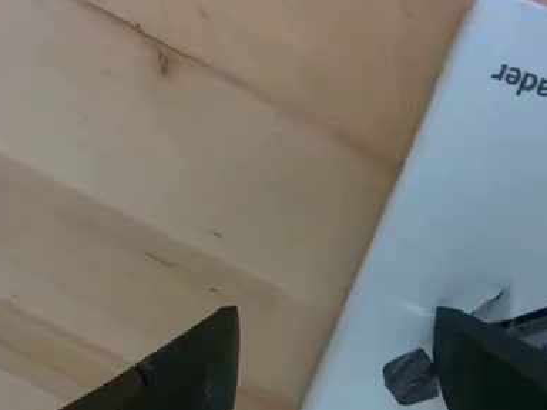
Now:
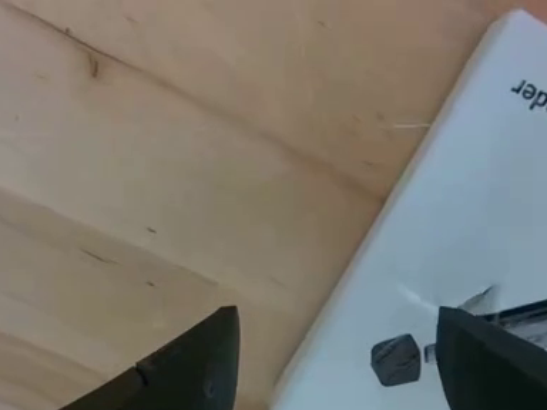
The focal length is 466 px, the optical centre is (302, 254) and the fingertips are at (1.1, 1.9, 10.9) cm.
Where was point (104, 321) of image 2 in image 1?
[165, 325]
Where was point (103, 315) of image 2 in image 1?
[163, 319]
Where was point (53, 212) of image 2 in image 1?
[118, 213]
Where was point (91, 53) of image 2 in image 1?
[161, 49]
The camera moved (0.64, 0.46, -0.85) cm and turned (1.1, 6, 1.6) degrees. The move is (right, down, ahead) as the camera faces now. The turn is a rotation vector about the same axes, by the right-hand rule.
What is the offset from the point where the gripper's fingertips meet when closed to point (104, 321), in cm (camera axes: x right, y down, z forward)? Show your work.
Same point in image 1: (165, 325)
Lens distortion: small
With the camera's turn undone = (165, 325) rotated by (-1.1, -6, -1.6) degrees = (112, 342)
Shift in y = 342 - 321 = 21 px
Pixels from centre = 342 - 254 = 88 px
Depth = (focal length * move down - pixels from centre * move ahead) / shift = (466 * 0.46 - 88 * (-0.85)) / 21 = (214.36 - (-74.8)) / 21 = 289.16 / 21 = 13.8 cm
Right of the camera = (x - centre x) * depth / focal length = (104 - 302) * 13.8 / 466 = -5.9 cm
Down from the camera = (y - centre y) * depth / focal length = (321 - 254) * 13.8 / 466 = 2.0 cm
Offset = (right, down, depth) - fingertips = (-5.9, 2.0, 13.8) - (1.1, 1.9, 10.9) = (-7.0, 0.1, 2.9) cm
Between the fingers? no
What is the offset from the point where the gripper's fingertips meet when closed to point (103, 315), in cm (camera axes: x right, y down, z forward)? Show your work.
Same point in image 1: (163, 319)
Lens distortion: small
With the camera's turn undone = (163, 319) rotated by (-1.1, -6, -1.6) degrees = (110, 336)
Shift in y = 336 - 315 = 21 px
Pixels from centre = 336 - 254 = 82 px
Depth = (focal length * move down - pixels from centre * move ahead) / shift = (466 * 0.46 - 82 * (-0.85)) / 21 = (214.36 - (-69.7)) / 21 = 284.06 / 21 = 13.5 cm
Right of the camera = (x - centre x) * depth / focal length = (103 - 302) * 13.5 / 466 = -5.8 cm
Down from the camera = (y - centre y) * depth / focal length = (315 - 254) * 13.5 / 466 = 1.8 cm
Offset = (right, down, depth) - fingertips = (-5.8, 1.8, 13.5) - (1.1, 1.9, 10.9) = (-6.9, -0.1, 2.6) cm
Between the fingers? no
